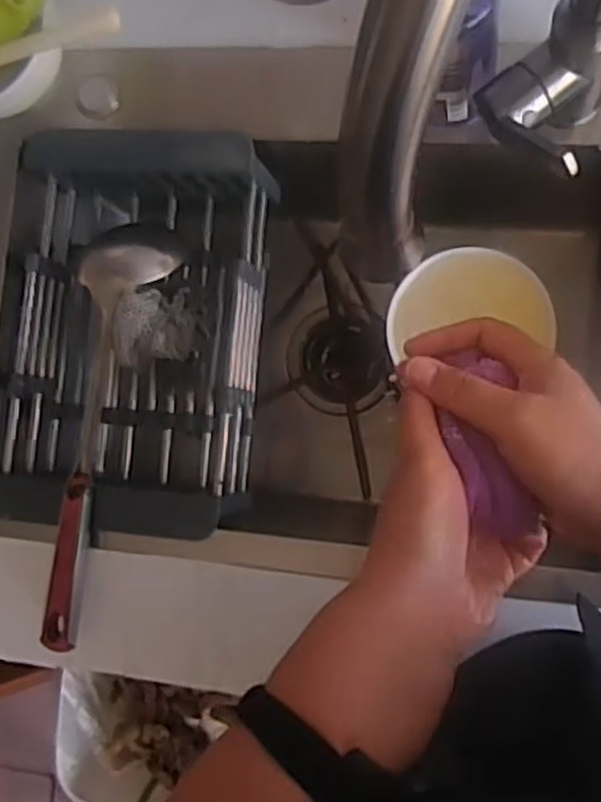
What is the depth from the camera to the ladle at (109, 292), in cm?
60.7
